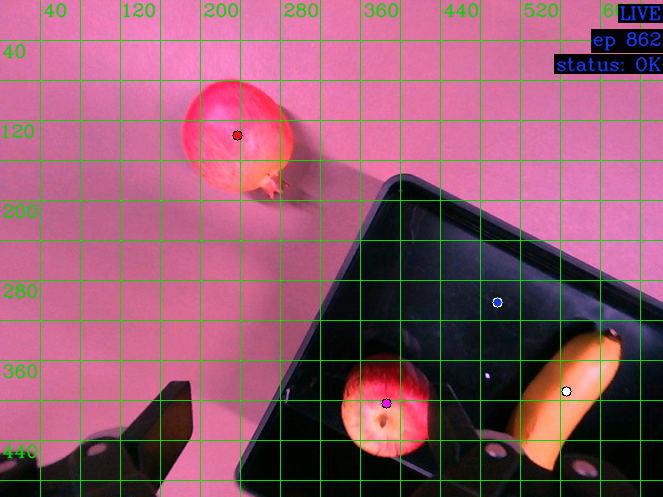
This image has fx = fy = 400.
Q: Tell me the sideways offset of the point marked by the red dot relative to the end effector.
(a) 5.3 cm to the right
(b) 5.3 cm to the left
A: (b) 5.3 cm to the left
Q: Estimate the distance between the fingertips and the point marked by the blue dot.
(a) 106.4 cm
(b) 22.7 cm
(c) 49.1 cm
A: (b) 22.7 cm
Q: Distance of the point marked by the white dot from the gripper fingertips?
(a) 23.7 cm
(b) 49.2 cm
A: (a) 23.7 cm
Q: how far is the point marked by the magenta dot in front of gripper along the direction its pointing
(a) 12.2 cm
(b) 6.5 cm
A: (a) 12.2 cm
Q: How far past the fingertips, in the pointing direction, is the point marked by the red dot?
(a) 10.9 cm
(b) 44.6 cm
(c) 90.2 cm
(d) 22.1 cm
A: (a) 10.9 cm
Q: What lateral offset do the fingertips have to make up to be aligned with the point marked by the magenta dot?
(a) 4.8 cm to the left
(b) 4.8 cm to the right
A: (b) 4.8 cm to the right
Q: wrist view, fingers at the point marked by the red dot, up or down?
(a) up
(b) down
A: (a) up
